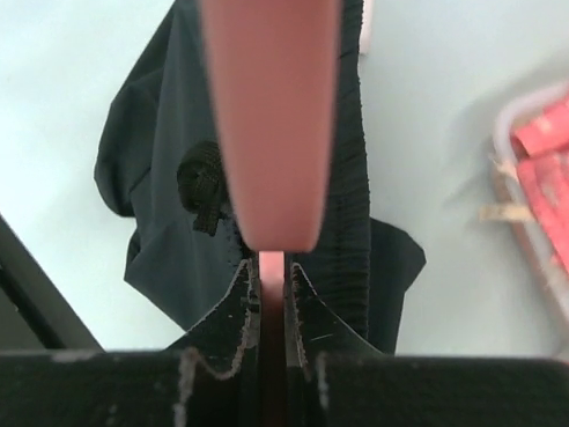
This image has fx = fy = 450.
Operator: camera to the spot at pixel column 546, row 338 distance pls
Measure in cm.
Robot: 44.6 cm
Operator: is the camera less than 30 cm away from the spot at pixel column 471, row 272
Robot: Nope
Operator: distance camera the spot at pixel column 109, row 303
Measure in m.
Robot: 0.454 m
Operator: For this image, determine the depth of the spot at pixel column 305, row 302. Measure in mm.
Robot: 104 mm
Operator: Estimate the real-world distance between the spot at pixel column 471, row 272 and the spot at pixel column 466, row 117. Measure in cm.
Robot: 16.8 cm
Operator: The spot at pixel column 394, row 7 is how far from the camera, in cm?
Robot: 51.8 cm
